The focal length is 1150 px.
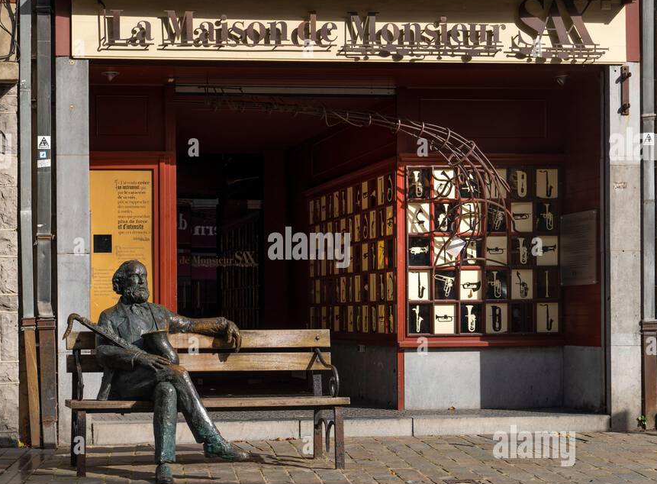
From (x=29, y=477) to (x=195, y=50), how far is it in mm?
4553

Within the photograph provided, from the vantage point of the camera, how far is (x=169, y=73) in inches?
465

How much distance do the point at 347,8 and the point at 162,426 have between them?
16.1 ft

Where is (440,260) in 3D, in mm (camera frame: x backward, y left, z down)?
(-12727, -1238, 207)

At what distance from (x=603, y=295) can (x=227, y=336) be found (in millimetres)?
4412

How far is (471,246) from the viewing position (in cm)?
1282

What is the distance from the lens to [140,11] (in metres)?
11.3

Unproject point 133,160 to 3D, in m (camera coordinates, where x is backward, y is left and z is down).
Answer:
(-12.05, 2.05, -0.85)

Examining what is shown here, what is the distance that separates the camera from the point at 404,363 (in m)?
12.5

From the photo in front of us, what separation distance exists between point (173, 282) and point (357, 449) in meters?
2.78

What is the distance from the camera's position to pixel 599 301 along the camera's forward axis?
1217 cm

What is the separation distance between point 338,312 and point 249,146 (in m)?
2.96

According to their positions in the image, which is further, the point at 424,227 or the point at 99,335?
the point at 424,227

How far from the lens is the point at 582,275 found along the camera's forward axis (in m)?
12.5

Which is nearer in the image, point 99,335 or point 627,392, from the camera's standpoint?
point 99,335

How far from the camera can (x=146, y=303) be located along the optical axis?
9.55m

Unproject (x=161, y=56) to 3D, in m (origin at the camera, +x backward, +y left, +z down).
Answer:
(-11.25, 1.63, -1.80)

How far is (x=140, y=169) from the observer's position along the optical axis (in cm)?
1207

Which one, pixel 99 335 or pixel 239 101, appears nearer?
pixel 99 335

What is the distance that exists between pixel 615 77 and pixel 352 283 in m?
4.01

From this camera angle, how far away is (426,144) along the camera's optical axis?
12629 millimetres
